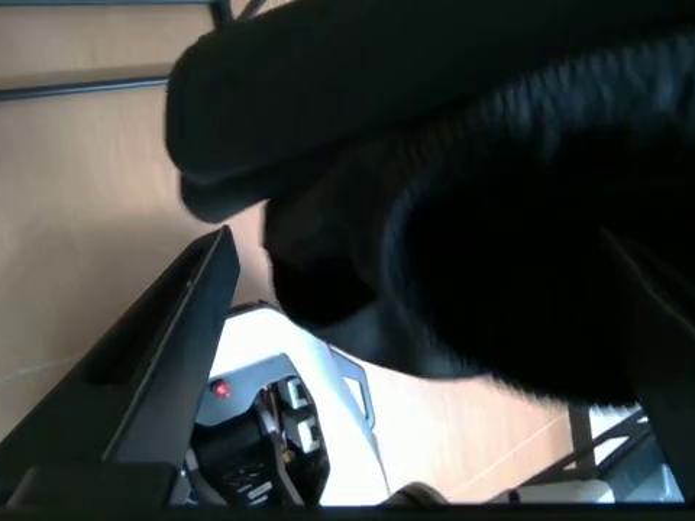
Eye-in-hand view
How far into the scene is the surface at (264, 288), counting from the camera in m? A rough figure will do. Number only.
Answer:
1.17
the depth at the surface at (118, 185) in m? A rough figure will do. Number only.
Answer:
1.02
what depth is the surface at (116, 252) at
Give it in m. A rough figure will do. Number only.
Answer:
1.02
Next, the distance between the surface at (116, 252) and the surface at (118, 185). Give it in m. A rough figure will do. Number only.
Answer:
0.14
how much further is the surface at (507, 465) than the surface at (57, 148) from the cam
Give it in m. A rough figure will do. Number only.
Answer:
0.64
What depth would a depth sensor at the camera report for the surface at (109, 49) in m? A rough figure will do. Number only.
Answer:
1.00
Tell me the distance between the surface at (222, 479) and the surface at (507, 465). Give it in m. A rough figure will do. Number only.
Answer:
1.11
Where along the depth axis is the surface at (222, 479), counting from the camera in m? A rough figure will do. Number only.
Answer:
0.89
